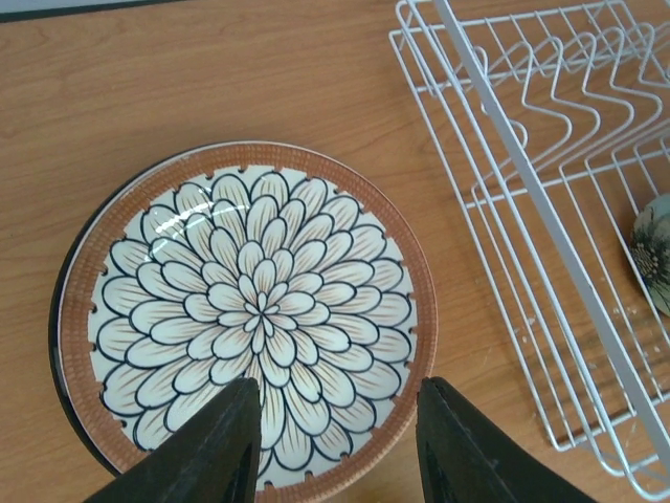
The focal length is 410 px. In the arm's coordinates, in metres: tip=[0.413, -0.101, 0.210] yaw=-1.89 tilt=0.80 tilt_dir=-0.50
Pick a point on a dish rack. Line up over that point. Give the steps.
Dish rack: at (526, 174)
Spot straight below the gripper: (291, 402)
Error right in the image ≈ 0.124 m
Error up in the image ≈ 0.120 m
Image right, in the arm's axes = (cos(yaw), sin(yaw)) = (cos(-1.89), sin(-1.89)) = (-0.314, -0.949)
Image up, in the arm's axes = (-sin(yaw), cos(yaw)) = (0.949, -0.314)
Move = error right × image right + error up × image up = 0.124 × (-0.314, -0.949) + 0.120 × (0.949, -0.314) = (0.075, -0.155) m
New position = tip + move = (0.413, -0.101) + (0.075, -0.155) = (0.488, -0.256) m
Distance to move = √(0.075² + (-0.155)²) = 0.172 m
Lined up already (within 0.02 m)? 0.172 ≥ 0.02, so no
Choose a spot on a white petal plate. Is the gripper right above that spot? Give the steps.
White petal plate: at (246, 314)
Spot straight below the gripper: (291, 402)
Error right in the image ≈ -0.029 m
Error up in the image ≈ 0.050 m
Image right, in the arm's axes = (cos(yaw), sin(yaw)) = (cos(-1.89), sin(-1.89)) = (-0.314, -0.949)
Image up, in the arm's axes = (-sin(yaw), cos(yaw)) = (0.949, -0.314)
Move = error right × image right + error up × image up = -0.029 × (-0.314, -0.949) + 0.050 × (0.949, -0.314) = (0.057, 0.012) m
New position = tip + move = (0.413, -0.101) + (0.057, 0.012) = (0.470, -0.089) m
Distance to move = √(0.057² + 0.012²) = 0.058 m
Lined up (within 0.02 m)? 0.058 ≥ 0.02, so no
